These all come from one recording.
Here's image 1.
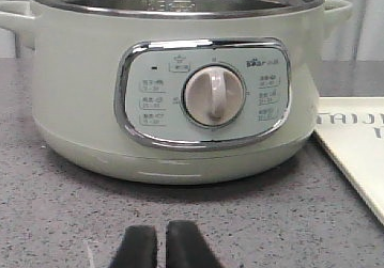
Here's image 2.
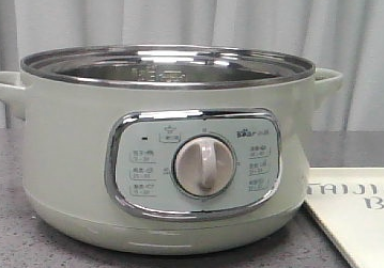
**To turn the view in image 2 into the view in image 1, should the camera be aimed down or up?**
down

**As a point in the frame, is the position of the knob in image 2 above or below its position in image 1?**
below

